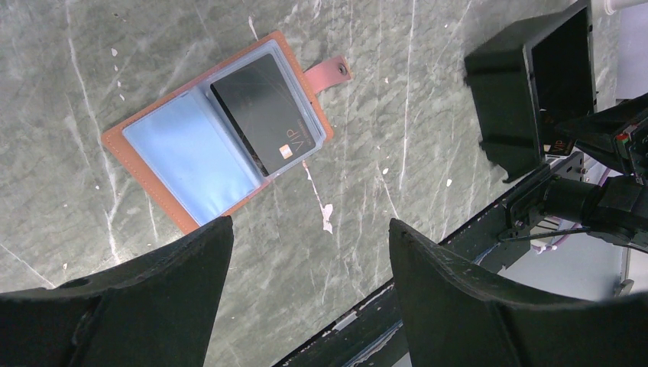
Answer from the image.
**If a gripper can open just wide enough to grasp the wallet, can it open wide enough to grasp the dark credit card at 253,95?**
Yes

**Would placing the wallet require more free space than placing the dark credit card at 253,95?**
Yes

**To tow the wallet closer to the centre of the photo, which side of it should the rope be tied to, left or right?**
Right

